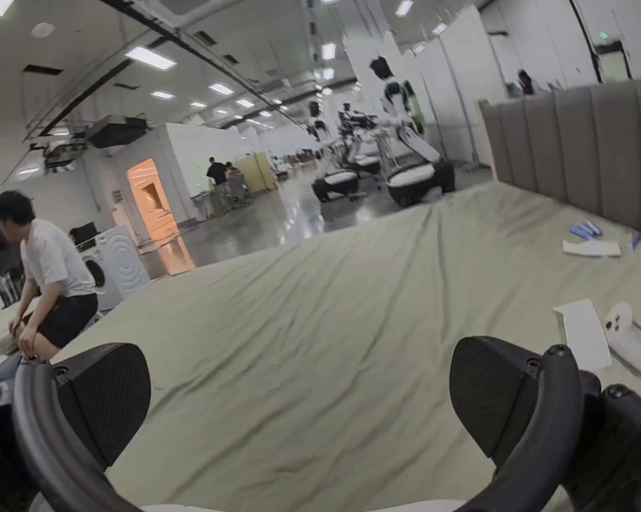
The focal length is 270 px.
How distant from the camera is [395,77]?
218.8cm

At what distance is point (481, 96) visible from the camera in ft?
7.460

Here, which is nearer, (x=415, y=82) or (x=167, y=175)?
(x=415, y=82)

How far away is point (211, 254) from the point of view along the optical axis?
3791 millimetres

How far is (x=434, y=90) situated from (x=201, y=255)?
14.361 ft

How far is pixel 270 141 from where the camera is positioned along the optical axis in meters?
7.364

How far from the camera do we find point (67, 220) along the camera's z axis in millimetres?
4827

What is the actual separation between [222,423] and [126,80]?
8.407 metres

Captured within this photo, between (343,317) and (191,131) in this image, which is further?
(191,131)

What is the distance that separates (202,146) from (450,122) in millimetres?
6864

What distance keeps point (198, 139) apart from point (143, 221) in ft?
9.698

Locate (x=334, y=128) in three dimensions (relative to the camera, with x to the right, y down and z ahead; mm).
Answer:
(263, -2186, 4282)

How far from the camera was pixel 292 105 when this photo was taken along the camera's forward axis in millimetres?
7074

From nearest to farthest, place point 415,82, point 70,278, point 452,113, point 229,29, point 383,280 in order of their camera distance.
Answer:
point 383,280
point 70,278
point 452,113
point 415,82
point 229,29

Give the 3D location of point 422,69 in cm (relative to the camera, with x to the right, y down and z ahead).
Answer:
(166.9, -280.0, 330.7)

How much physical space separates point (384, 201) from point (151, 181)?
21.921 feet

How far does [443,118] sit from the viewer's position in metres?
3.468

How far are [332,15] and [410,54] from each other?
3.187 meters

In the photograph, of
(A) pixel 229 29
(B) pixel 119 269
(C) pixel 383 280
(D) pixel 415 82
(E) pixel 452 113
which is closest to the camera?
(C) pixel 383 280

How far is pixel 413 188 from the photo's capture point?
248.6 cm

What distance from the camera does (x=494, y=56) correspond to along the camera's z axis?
1694 millimetres

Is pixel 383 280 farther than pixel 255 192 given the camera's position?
No

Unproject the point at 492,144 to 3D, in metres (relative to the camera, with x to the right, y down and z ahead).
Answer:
(0.775, -0.455, 0.969)
